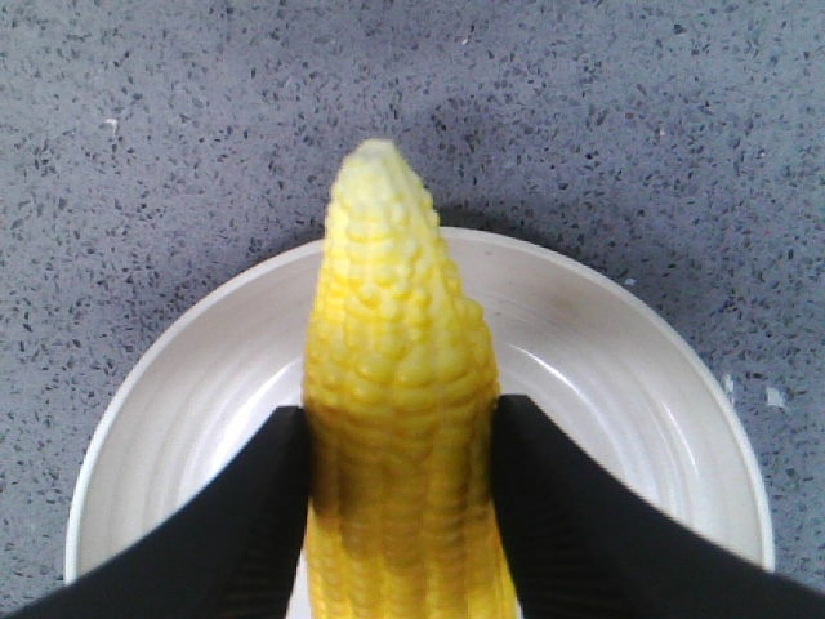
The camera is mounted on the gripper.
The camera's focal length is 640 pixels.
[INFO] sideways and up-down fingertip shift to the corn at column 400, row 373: 0.0 inches right; 0.8 inches up.
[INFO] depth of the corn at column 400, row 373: 4.1 inches.
